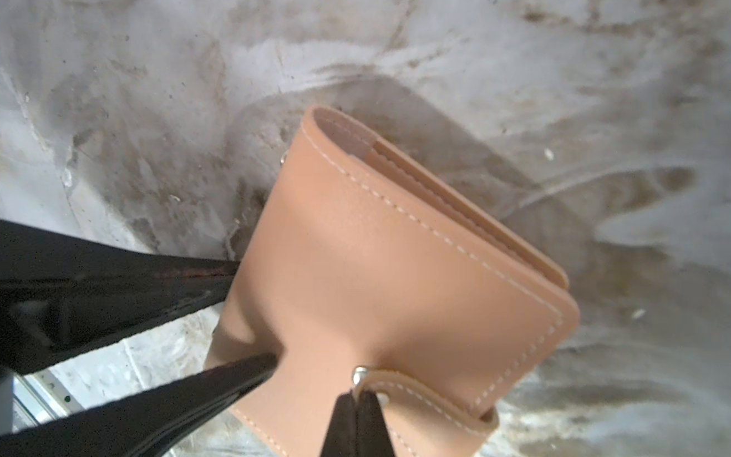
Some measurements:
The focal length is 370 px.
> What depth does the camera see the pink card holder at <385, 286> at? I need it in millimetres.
89 millimetres
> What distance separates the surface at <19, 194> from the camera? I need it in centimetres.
18.3 centimetres
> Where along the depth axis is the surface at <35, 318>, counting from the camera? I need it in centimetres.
9.8 centimetres
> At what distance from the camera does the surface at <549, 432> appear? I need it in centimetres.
10.8 centimetres
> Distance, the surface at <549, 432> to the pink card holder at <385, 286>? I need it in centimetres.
6.4 centimetres
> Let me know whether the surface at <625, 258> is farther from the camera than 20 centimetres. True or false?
false
